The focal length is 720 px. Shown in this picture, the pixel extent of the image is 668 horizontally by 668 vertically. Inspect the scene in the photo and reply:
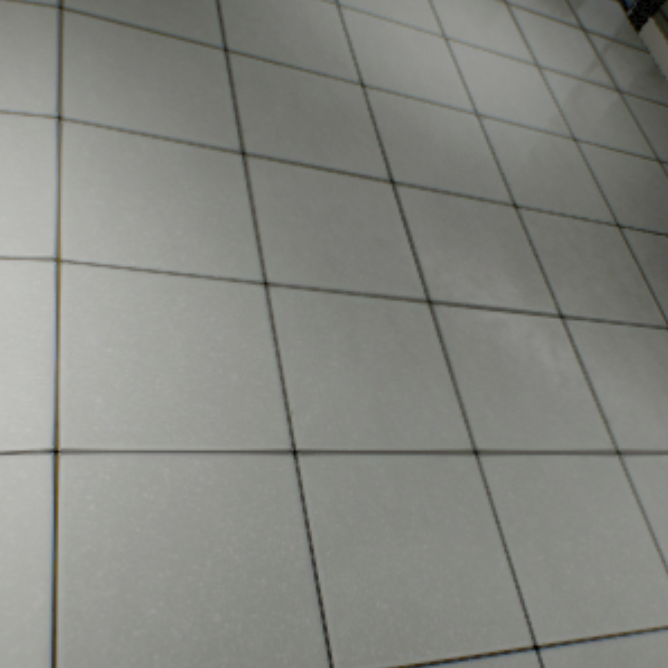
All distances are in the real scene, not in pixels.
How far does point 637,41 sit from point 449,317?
2851 millimetres

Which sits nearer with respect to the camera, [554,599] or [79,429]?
[79,429]

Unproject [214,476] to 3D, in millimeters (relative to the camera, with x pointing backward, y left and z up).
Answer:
(-1535, 251, -311)

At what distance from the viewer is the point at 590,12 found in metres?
4.03

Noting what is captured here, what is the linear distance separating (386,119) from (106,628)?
76.8 inches

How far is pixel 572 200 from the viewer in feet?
9.10

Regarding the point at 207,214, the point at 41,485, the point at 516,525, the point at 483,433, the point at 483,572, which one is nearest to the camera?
the point at 41,485

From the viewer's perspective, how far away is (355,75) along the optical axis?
272 cm

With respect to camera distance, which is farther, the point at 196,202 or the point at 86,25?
the point at 86,25

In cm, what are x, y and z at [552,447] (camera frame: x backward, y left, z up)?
(-194, -61, -32)

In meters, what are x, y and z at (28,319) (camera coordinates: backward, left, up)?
(-1.62, 0.66, 0.02)

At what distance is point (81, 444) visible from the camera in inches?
58.1

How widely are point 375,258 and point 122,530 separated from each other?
43.3 inches

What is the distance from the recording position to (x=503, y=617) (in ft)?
5.14

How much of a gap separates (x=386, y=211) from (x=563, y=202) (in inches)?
33.2

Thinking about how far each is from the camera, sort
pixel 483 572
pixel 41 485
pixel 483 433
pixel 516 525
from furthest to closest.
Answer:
pixel 483 433, pixel 516 525, pixel 483 572, pixel 41 485

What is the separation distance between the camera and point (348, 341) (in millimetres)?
1909

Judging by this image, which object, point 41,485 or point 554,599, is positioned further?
point 554,599

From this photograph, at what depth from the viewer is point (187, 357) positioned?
1697 mm

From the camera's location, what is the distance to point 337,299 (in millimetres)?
1989

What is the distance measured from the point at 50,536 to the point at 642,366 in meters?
1.85

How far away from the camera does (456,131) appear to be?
9.02 ft

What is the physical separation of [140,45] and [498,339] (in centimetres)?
142
